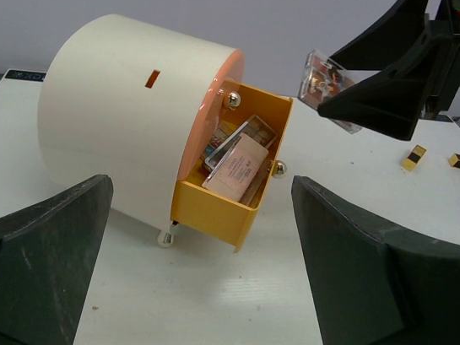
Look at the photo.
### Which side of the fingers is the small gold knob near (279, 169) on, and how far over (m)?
Probably 0.09 metres to the right.

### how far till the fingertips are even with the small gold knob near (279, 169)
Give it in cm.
Approx. 16 centimetres.

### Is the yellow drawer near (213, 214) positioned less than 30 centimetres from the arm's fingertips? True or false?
True

